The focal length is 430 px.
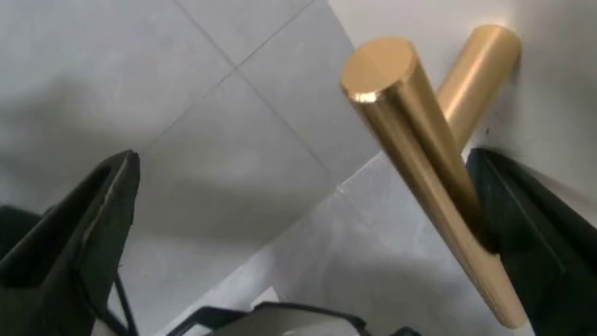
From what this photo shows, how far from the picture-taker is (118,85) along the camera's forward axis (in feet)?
1.928

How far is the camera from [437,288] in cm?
73.6

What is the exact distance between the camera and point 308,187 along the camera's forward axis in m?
0.878

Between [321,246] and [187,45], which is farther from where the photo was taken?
[321,246]

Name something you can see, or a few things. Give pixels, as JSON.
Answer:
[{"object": "handle", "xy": [431, 173]}]

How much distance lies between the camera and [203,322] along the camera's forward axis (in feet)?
2.438

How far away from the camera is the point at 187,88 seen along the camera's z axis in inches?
24.80

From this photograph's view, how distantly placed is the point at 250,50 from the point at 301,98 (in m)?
0.133

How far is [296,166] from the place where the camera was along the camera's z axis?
0.826 m

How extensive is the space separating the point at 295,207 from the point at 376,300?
249 mm

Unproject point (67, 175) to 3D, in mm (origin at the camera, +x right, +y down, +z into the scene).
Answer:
(-373, 13, 664)

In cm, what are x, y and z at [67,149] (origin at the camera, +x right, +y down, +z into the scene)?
(-35.4, -2.8, 63.1)

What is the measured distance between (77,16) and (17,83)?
0.130 metres

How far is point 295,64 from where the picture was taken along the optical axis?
0.677 meters

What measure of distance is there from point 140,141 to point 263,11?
279 millimetres

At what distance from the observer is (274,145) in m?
0.770

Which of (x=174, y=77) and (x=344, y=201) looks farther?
(x=344, y=201)
